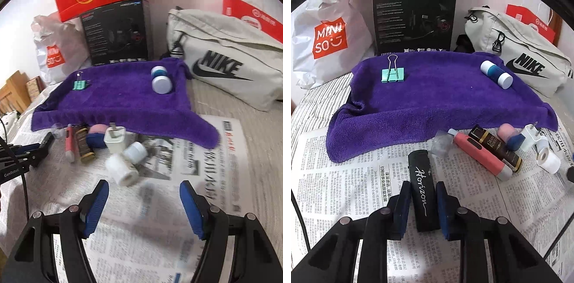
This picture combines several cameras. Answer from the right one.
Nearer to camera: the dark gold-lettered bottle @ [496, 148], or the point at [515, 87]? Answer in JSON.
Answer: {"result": "dark gold-lettered bottle @ [496, 148]"}
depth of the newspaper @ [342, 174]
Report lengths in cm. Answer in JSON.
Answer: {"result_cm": 12.2}
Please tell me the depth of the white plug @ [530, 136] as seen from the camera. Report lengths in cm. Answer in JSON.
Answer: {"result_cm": 14.4}
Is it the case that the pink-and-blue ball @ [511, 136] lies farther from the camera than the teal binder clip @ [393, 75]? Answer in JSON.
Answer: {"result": false}
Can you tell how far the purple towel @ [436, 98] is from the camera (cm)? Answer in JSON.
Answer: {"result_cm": 19.9}
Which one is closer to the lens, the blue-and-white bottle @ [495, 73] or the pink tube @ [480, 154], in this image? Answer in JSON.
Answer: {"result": "pink tube"}
